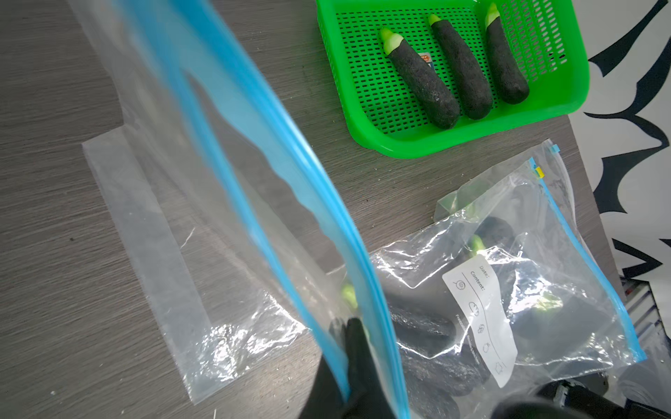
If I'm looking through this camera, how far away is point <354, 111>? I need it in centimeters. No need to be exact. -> 21cm or so.
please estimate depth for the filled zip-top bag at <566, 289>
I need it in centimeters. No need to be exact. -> The filled zip-top bag at <566, 289> sits about 27cm away.
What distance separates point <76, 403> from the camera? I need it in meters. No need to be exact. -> I'd say 0.21m.
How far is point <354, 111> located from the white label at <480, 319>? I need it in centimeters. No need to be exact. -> About 23cm apart.
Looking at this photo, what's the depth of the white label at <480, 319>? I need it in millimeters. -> Depth: 240mm.
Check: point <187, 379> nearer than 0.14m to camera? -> No
